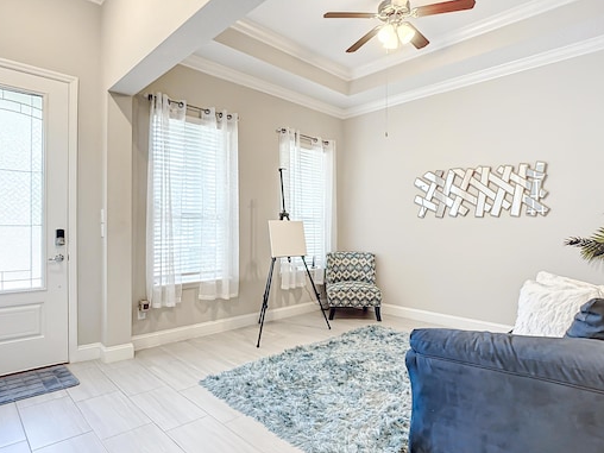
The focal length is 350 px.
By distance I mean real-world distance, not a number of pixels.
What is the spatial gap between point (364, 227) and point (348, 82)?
82.9 inches

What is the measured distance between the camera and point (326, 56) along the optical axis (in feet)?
14.6

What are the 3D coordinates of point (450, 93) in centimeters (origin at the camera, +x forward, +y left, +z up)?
(449, -187, 169)

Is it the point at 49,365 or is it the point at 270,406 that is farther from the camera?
the point at 49,365

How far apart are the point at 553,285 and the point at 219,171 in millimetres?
3258

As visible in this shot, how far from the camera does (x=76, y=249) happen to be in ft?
10.2

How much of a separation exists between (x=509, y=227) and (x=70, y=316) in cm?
459

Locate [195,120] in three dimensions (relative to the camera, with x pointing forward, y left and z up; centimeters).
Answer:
(388, 119, 118)

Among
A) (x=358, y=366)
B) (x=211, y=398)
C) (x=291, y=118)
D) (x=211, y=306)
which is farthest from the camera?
(x=291, y=118)

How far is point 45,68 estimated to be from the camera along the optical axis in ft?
9.67

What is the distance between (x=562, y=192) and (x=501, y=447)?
3.21m

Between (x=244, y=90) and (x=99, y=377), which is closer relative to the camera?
(x=99, y=377)

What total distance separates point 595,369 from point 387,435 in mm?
1225

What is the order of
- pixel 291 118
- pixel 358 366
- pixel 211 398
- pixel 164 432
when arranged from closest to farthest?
pixel 164 432 → pixel 211 398 → pixel 358 366 → pixel 291 118

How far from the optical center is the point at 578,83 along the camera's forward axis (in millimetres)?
3644

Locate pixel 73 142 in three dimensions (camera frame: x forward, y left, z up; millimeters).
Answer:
(3072, 2055, 757)

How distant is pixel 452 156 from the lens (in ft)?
14.6

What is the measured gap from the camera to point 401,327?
4.39 metres

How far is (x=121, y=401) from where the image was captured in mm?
2472

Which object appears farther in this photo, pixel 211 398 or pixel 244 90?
pixel 244 90

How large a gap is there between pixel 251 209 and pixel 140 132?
1.55 metres

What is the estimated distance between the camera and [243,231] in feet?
14.3

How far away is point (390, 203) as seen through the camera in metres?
5.05
